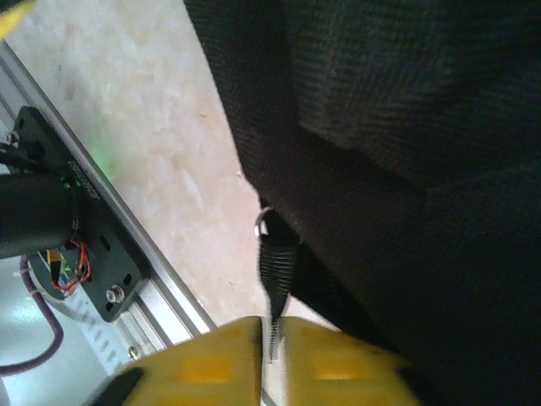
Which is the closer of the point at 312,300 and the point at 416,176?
the point at 416,176

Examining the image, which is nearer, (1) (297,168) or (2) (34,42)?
(1) (297,168)

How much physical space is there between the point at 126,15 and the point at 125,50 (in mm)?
23

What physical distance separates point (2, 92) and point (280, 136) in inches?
15.07

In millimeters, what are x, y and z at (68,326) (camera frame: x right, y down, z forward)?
(-190, 113, 310)

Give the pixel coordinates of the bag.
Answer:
[406,127]

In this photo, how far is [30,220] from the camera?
232 mm

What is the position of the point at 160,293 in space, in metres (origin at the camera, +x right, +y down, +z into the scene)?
(-0.082, 0.064, 0.246)

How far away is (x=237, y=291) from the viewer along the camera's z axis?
0.210 meters

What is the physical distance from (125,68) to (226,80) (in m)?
0.205

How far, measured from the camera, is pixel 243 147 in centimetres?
7.3

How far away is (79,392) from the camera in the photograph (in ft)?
1.031

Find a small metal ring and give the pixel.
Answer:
(260, 221)

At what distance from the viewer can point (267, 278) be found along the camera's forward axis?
0.083m

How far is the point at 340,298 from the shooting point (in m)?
0.076

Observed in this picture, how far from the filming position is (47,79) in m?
0.285

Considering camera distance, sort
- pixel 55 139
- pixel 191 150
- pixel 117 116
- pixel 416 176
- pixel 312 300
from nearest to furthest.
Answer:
1. pixel 416 176
2. pixel 312 300
3. pixel 191 150
4. pixel 117 116
5. pixel 55 139

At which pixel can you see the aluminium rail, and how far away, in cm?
(161, 288), 24.4 cm

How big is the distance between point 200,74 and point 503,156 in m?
0.190

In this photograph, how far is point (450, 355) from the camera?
0.057 meters
